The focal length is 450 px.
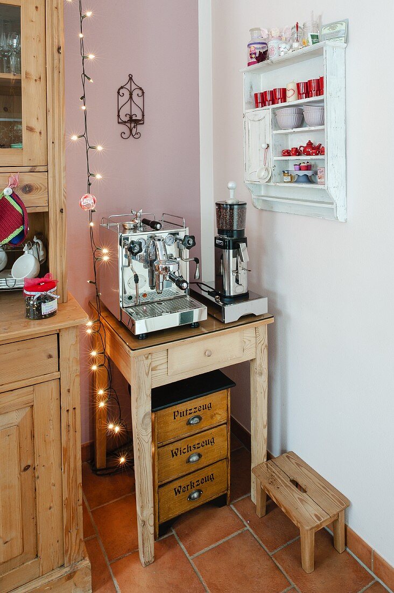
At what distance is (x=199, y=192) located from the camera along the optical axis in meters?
2.38

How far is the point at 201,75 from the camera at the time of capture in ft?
7.49

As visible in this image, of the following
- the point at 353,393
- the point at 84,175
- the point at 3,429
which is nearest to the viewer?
the point at 3,429

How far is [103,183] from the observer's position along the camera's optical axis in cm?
209

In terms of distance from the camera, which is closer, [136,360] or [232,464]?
[136,360]

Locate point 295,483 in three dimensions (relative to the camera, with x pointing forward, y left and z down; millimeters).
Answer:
(1868, -412, 784)

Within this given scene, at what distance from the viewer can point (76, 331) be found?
1.50 meters

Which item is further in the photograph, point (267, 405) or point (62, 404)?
point (267, 405)

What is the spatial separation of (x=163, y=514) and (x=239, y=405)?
798 millimetres

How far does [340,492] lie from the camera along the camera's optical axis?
5.86 ft

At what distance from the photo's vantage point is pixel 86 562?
1.62 metres

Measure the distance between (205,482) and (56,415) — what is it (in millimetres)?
760

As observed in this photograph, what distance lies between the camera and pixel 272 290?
207 centimetres

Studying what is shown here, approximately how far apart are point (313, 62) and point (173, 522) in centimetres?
191

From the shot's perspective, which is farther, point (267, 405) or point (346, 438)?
point (267, 405)

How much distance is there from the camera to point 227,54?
85.2 inches

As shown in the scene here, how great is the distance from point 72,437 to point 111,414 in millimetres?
776

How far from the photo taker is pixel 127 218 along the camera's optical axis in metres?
2.15

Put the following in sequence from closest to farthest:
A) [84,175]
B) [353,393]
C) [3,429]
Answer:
[3,429] → [353,393] → [84,175]

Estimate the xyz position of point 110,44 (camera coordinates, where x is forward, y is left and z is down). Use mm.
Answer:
(2008, 392, -1134)

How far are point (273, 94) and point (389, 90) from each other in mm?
504

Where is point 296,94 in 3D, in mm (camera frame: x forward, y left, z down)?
(1665, -371, -756)

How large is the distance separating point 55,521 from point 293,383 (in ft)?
3.63
